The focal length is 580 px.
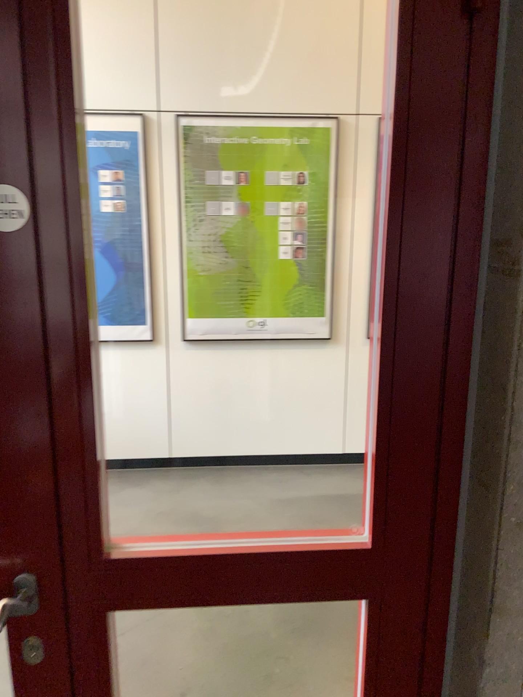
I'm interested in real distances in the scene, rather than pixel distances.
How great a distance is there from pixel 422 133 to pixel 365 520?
0.58 metres

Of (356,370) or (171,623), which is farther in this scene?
(356,370)

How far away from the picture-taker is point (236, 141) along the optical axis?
130 inches

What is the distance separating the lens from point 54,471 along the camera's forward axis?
0.84 meters

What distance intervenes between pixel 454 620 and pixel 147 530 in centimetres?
217

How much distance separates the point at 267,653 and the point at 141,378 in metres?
1.85

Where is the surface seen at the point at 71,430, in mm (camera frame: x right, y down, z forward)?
(-264, 125, 809)

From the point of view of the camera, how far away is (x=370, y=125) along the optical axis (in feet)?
11.0

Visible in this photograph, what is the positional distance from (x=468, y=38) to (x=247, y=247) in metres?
2.72

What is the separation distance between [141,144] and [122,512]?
6.69 ft

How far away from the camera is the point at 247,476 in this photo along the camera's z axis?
3609mm

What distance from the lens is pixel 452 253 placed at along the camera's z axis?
80 cm

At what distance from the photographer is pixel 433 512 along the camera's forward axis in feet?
2.94

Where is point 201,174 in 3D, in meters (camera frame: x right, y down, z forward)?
(-0.34, -0.97, 3.36)

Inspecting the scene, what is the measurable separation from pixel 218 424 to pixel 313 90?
208 centimetres

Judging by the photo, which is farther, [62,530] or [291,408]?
[291,408]

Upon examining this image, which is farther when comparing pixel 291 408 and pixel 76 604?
pixel 291 408

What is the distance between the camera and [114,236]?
3.47 meters

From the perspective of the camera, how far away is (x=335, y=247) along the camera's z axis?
3.51 m

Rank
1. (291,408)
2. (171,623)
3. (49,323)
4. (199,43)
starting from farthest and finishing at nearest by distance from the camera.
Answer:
1. (291,408)
2. (199,43)
3. (171,623)
4. (49,323)

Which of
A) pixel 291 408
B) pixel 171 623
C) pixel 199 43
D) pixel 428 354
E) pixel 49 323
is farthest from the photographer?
pixel 291 408

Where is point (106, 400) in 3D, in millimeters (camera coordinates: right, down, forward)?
(-950, 366, 3572)

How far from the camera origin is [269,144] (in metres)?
3.32
